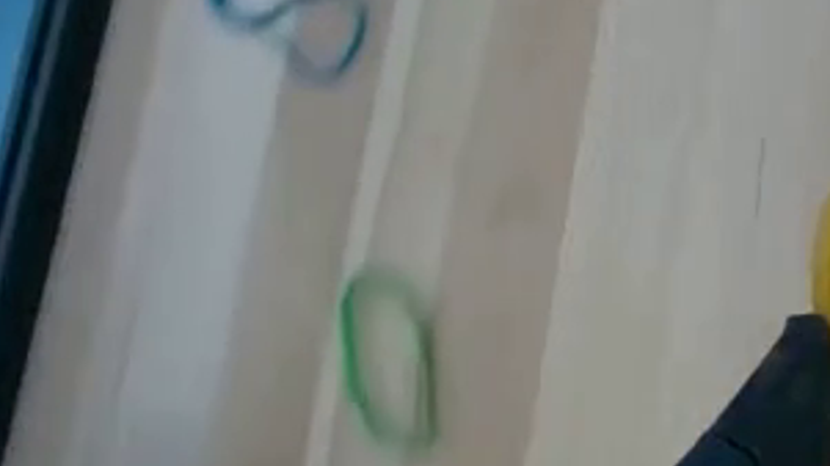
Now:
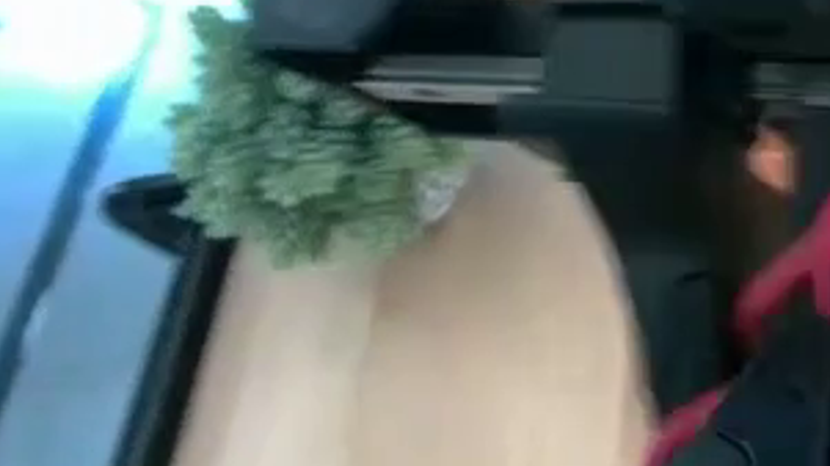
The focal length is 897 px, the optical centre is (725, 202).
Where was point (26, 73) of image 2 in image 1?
out of view
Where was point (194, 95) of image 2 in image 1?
out of view
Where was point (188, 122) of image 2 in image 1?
out of view
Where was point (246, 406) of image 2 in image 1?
out of view
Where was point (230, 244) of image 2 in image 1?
out of view
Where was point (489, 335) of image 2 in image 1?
out of view
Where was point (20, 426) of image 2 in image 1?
out of view
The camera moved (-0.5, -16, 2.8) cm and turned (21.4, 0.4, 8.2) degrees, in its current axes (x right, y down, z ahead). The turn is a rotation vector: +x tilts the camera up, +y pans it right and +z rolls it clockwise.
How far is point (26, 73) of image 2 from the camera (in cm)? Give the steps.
Match in image 1: out of view, so can't triangulate
Depth by eye ≈ 209.2 cm
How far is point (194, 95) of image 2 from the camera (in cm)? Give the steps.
Match in image 1: out of view, so can't triangulate
Depth by eye ≈ 38.5 cm
